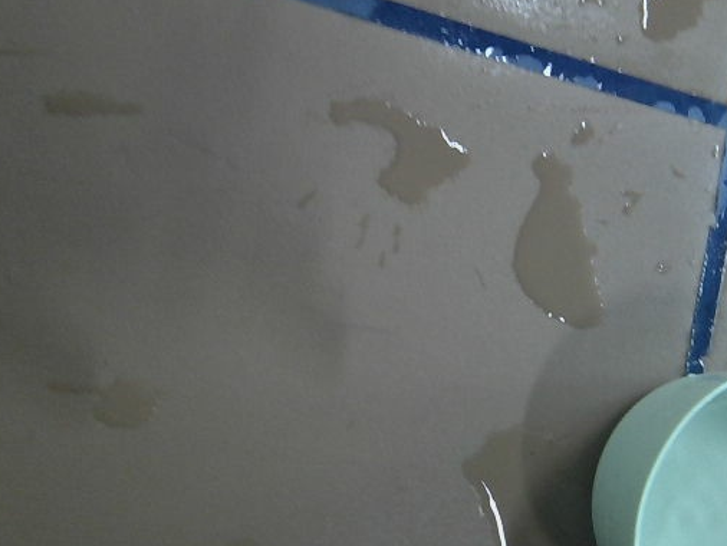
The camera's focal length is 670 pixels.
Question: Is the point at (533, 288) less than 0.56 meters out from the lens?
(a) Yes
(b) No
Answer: (a) Yes

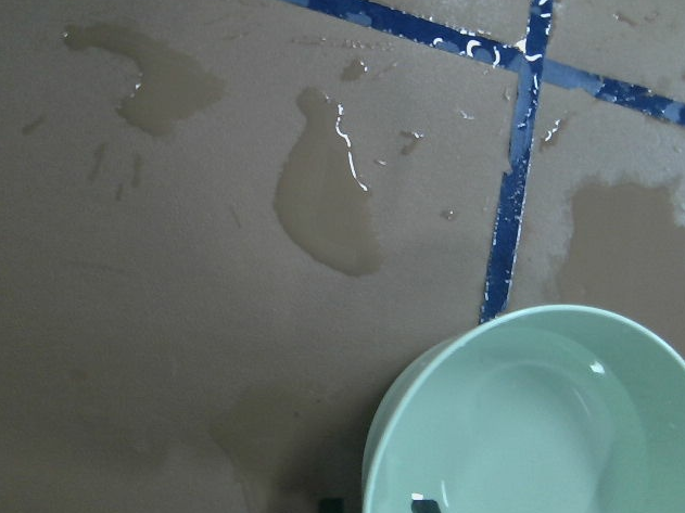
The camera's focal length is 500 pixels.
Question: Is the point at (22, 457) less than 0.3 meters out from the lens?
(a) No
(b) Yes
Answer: (b) Yes

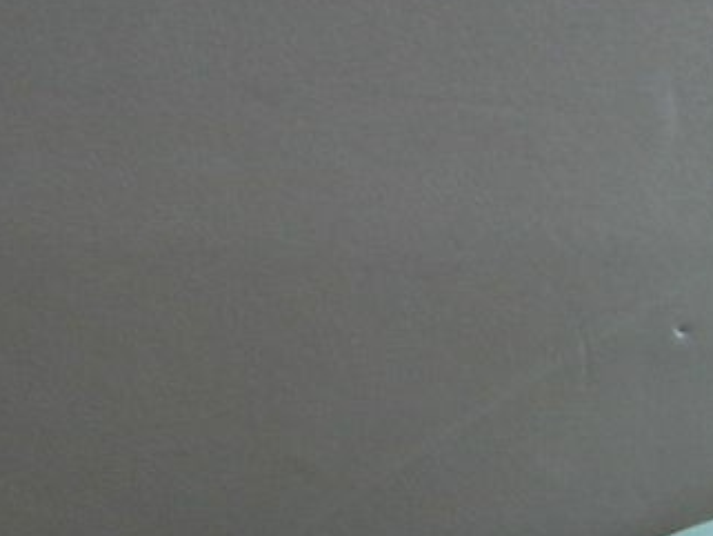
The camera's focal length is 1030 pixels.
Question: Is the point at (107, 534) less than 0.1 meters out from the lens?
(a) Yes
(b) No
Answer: (b) No

